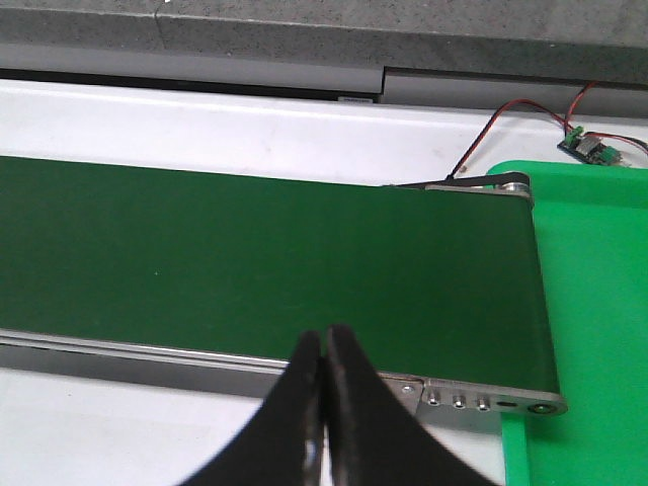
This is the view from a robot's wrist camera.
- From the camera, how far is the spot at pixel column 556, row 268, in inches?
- 16.2 inches
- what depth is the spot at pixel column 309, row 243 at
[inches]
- 13.9 inches
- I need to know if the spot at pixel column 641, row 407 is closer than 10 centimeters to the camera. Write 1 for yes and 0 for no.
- 0
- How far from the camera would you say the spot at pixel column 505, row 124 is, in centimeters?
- 52.2 centimeters
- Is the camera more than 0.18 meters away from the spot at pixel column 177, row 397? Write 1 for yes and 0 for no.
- 1
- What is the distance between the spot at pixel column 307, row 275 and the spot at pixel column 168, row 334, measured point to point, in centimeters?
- 9.6 centimeters
